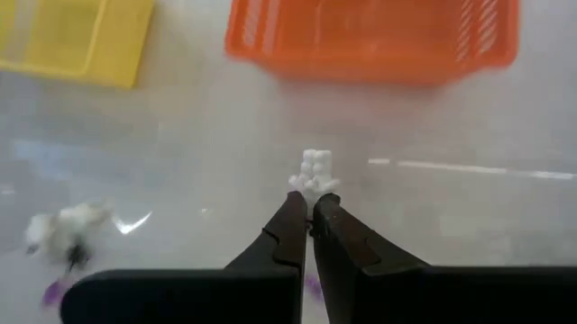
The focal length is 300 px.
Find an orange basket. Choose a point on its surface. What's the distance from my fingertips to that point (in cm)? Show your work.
Where the fingertips would meet: at (316, 212), depth ≈ 10.9 cm
Orange basket: at (411, 41), depth ≈ 20.6 cm
Ahead = object depth - fingertip depth = 20.6 - 10.9 = 9.7 cm
Right of the fingertips ≈ 7.6 cm
Down from the fingertips ≈ -10.2 cm
Straight-line distance = √(ahead² + right² + down²) = √(9.7² + 7.6² + (-10.2)²) = 16.0 cm
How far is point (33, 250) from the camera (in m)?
0.26
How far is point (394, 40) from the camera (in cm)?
20.9
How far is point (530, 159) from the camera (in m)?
0.19
